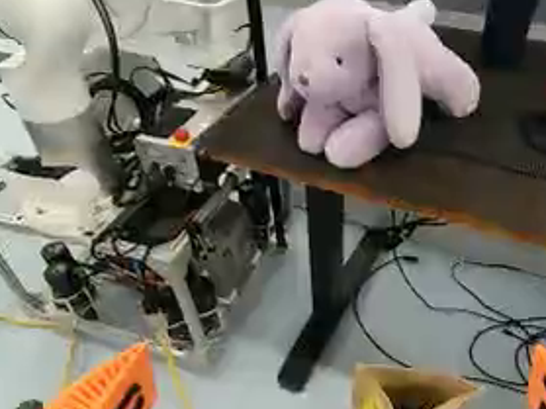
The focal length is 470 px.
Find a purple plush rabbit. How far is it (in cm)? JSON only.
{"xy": [357, 65], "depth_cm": 53.6}
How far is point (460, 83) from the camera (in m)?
0.674
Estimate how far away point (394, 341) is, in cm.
117.5
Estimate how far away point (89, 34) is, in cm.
70.6
